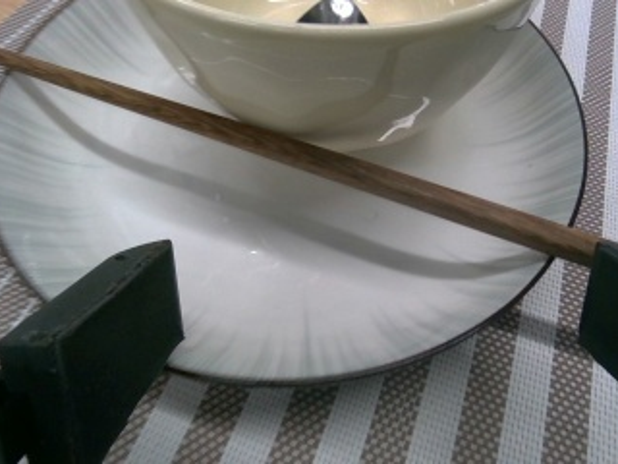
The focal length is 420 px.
### Give a pixel on a white ribbed plate, and its distance along the optical axis in centimetres.
x=252, y=281, 13 centimeters

### In this photo, does the brown wooden chopstick located at x=319, y=159 lie less than 30 centimeters from the point the shot was taken from?
yes

### What's the camera depth reading for the spot at pixel x=532, y=236 in centimetres? No need to be exact.
10 centimeters

### I'd like the distance from the camera to the spot at pixel x=559, y=292. [centimetres] No need to be exact.
13 centimeters

